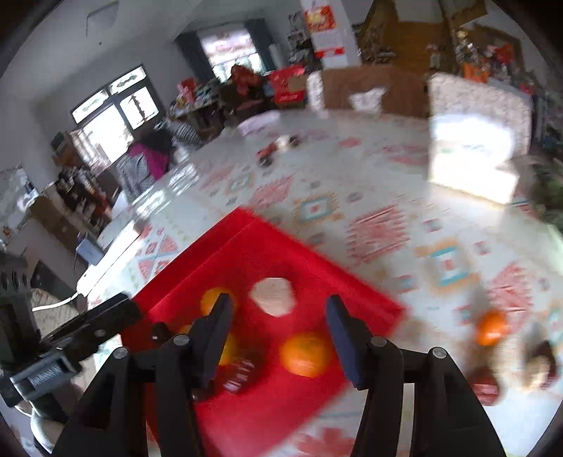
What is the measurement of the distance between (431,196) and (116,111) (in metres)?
5.485

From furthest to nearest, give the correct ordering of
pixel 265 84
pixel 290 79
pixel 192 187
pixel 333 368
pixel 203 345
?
1. pixel 265 84
2. pixel 290 79
3. pixel 192 187
4. pixel 333 368
5. pixel 203 345

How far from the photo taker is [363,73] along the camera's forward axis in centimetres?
56.5

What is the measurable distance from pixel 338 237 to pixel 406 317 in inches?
4.71

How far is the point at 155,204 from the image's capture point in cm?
49.9

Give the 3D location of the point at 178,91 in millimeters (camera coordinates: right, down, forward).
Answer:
(-2325, -3544, 3739)

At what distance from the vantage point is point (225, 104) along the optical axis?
9.304 ft

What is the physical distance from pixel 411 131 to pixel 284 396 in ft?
1.735

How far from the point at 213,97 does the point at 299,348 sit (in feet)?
12.448

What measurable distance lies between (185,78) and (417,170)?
5.608 m

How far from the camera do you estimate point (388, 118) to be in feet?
1.455

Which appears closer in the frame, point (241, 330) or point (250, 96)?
point (241, 330)

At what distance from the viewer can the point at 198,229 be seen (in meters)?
0.345

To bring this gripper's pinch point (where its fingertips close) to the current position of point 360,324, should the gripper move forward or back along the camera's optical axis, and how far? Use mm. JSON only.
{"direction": "back", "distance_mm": 42}

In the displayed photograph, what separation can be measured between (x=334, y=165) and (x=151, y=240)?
37.5 cm

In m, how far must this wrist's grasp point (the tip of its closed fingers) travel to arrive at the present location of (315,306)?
0.076

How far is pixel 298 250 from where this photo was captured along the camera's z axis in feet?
0.728

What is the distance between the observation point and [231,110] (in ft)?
9.540

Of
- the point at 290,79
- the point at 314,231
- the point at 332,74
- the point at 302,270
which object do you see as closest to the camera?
the point at 302,270

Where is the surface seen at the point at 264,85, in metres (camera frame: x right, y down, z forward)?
(-0.218, -2.597, 2.863)

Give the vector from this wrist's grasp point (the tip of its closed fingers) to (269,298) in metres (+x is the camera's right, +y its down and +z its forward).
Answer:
(-0.009, 0.013, 0.057)

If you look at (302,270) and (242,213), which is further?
(242,213)

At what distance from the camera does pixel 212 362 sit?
0.074 m

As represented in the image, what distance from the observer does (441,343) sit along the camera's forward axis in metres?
0.129

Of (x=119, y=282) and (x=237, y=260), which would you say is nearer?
(x=237, y=260)

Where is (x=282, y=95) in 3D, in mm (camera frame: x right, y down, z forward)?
(51, -1863, 2268)

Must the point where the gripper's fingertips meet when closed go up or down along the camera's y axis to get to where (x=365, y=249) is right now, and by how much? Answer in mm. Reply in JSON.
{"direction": "up", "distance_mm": 30}
